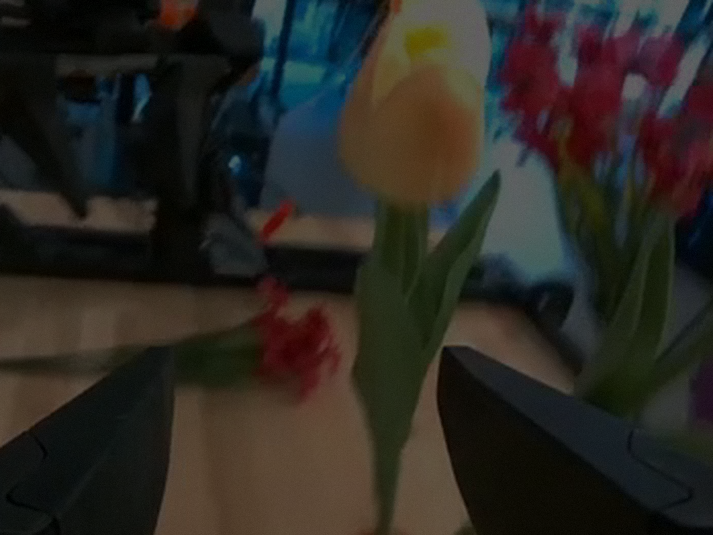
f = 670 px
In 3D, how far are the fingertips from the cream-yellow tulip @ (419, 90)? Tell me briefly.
approx 6.1 cm
